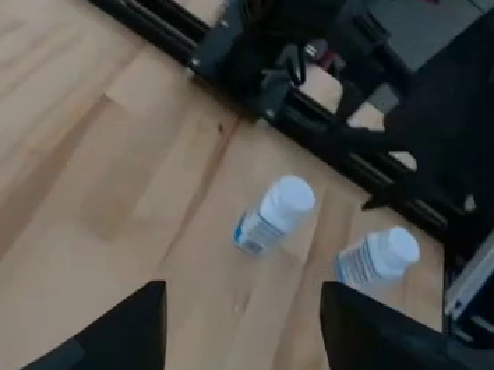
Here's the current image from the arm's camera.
- To shove the white cap at (395, 242) toward the middle of the image, which side of it do you press on, right or left? Format: JSON
- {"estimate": "right"}
- Which of the two gets the smaller horizontal pixel coordinate, the white cap at (395, 242) or the white bottle at (275, 217)? Format: JSON
- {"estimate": "the white bottle"}
